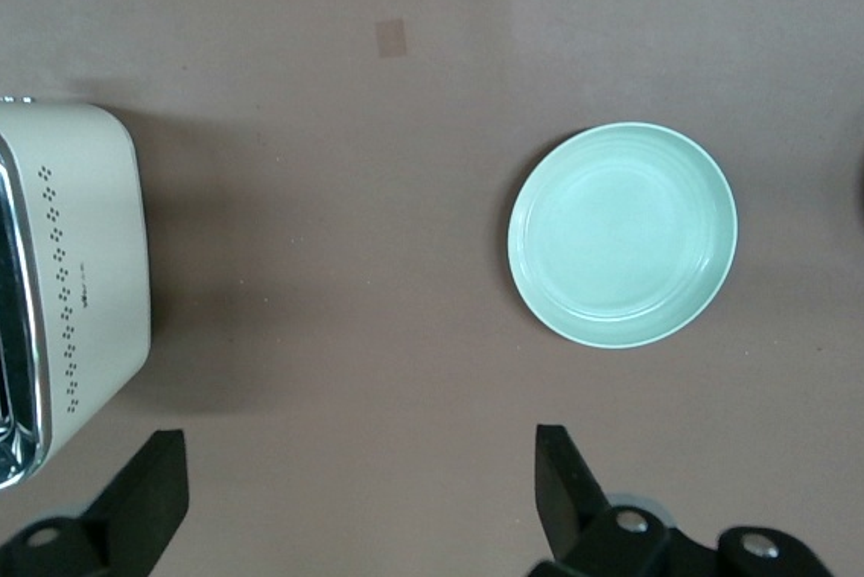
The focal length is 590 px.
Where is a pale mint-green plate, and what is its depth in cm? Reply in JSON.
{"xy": [625, 223], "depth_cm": 52.0}
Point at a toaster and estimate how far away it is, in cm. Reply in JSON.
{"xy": [29, 283], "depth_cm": 35.0}
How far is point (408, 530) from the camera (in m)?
0.582
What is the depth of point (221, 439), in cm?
56.3
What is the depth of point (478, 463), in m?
0.569
